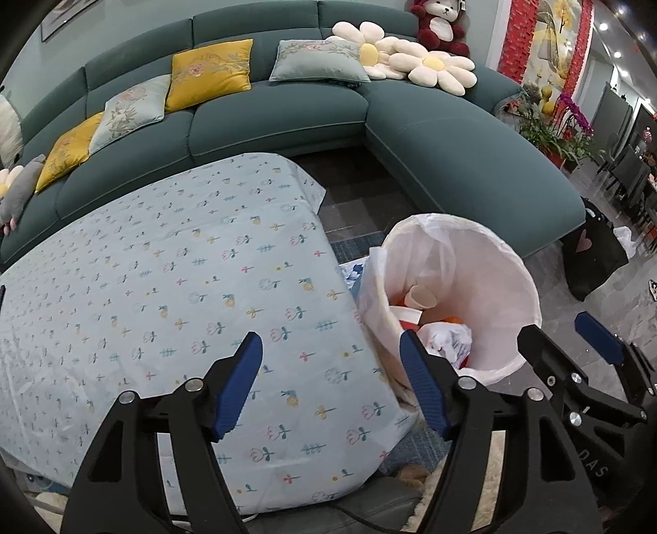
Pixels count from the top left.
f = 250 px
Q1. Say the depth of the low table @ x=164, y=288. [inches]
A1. 11.5

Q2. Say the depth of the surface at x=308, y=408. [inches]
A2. 8.7

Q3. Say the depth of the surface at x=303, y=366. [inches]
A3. 9.7

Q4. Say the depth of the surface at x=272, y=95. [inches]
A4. 31.4

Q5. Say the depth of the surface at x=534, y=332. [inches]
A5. 3.9

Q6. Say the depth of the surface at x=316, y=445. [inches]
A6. 7.9

